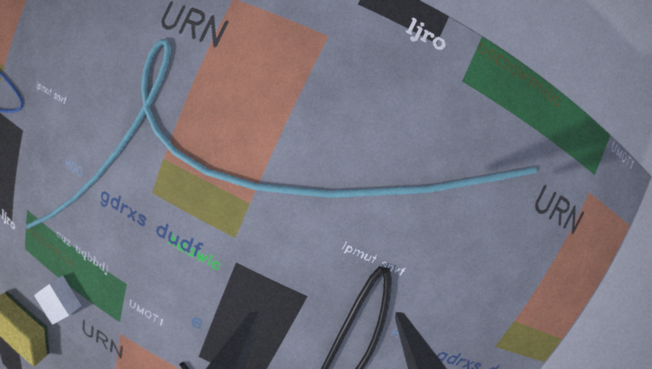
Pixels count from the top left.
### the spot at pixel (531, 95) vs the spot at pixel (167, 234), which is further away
the spot at pixel (167, 234)

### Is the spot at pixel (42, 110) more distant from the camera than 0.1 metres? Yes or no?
yes

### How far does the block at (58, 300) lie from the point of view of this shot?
0.271 metres

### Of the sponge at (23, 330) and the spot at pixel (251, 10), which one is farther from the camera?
the sponge at (23, 330)

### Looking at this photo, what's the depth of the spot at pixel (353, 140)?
0.251 metres

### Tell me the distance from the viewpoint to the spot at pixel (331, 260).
0.269 metres

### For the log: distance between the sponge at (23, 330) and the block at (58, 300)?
0.115 metres

